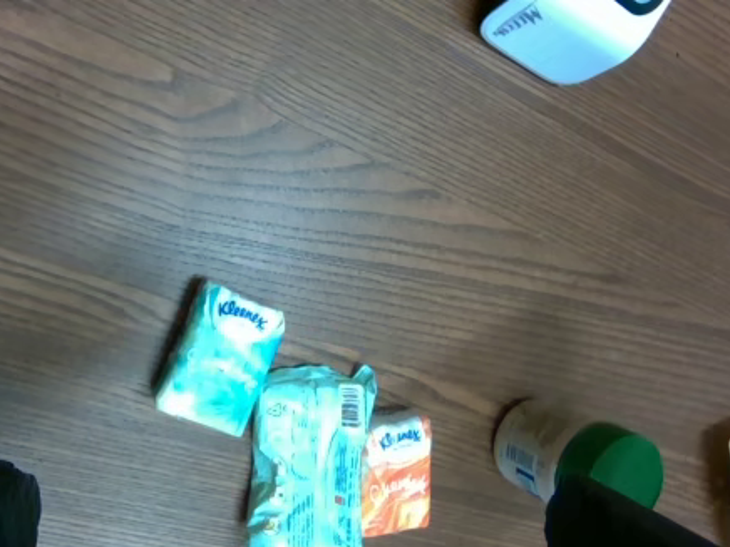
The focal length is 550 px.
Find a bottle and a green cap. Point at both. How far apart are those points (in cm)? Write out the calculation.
Bottle: pixel (555, 444), depth: about 35.2 cm
Green cap: pixel (610, 454), depth: about 32.4 cm
Gap across the image: about 2.0 cm
Depth gap = 35.2 - 32.4 = 2.8 cm
Total distance = sqrt(gap across the image^2 + depth gap^2) = sqrt(2.0^2 + 2.8^2) = 3.4 cm
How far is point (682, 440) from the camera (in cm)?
47.3
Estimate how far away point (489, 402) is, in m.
0.397
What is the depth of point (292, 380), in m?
0.325
